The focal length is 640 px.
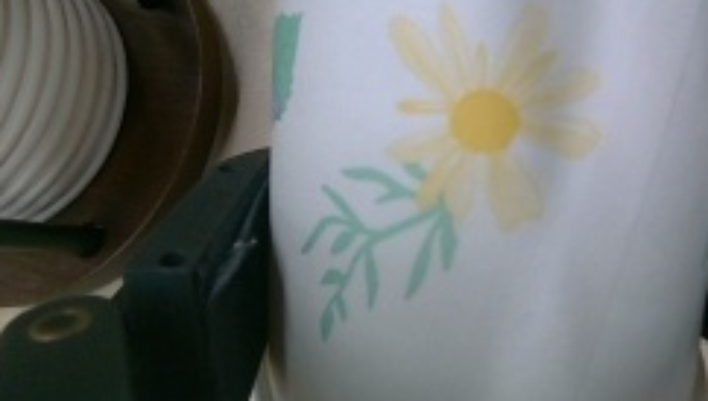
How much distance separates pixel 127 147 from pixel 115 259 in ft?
0.090

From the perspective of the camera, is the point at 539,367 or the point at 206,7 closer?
the point at 539,367

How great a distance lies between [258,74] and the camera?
0.170 m

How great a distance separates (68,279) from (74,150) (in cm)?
3.2

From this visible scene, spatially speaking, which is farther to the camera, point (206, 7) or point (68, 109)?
point (206, 7)

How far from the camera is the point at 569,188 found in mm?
51

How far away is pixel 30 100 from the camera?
5.45 inches

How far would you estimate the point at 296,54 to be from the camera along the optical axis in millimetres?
57

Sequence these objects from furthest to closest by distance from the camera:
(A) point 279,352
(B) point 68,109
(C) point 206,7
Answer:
(C) point 206,7
(B) point 68,109
(A) point 279,352

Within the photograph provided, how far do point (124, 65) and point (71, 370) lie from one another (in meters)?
0.125

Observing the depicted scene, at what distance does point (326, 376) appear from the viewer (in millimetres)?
65

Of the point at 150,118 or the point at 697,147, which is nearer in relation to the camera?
the point at 697,147

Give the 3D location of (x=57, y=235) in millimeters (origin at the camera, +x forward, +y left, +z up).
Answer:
(149, 65, -7)

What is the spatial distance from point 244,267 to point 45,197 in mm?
107

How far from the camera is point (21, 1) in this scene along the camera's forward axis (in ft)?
0.445

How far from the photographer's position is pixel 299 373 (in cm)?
6.8

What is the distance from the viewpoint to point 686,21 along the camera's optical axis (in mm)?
48

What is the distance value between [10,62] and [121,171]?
0.039 metres

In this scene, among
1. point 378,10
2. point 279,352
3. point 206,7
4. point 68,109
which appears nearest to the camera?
point 378,10

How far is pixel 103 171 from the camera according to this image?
0.539 ft

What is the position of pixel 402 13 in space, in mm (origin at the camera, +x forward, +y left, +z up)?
(48, -4, 15)

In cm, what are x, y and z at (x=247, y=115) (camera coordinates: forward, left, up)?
(16.9, 2.8, 2.3)

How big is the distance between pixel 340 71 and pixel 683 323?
42mm
